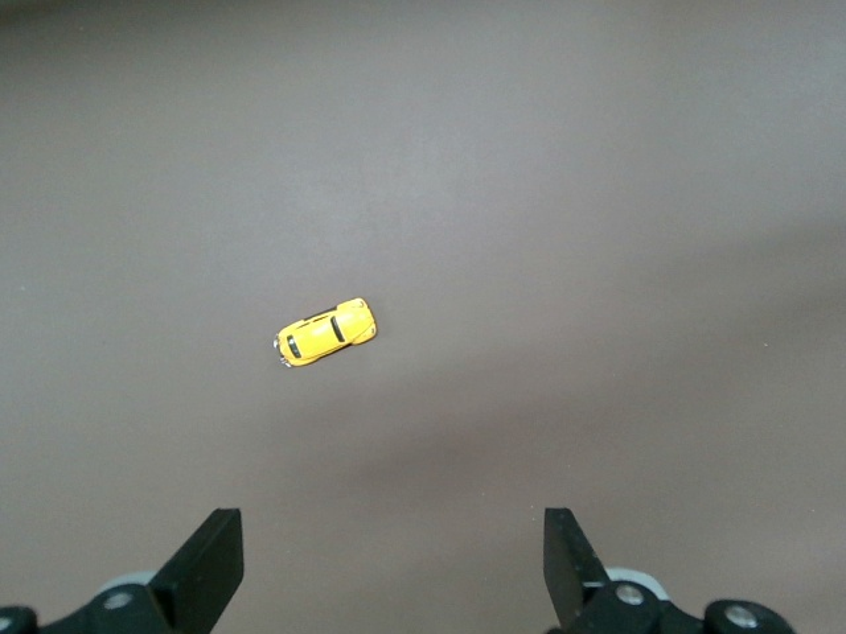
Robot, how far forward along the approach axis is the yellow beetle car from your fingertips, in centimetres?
Close to 38.0 cm.

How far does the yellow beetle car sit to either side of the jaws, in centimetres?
Should be 10.4 cm to the left.

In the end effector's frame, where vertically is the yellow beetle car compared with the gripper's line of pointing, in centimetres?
Estimate: 1.5 cm up.

